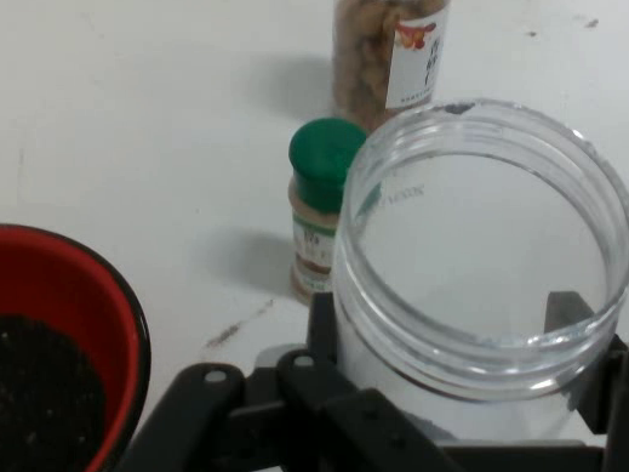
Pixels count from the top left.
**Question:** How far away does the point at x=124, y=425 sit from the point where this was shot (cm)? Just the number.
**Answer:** 27.1

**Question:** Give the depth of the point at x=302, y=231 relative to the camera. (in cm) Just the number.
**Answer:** 33.1

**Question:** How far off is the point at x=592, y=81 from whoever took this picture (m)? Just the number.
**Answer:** 0.487

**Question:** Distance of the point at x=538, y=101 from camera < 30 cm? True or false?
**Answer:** False.

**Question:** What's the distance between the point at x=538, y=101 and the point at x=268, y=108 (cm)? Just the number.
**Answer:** 17.4

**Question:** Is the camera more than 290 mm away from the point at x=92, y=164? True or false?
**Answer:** True.

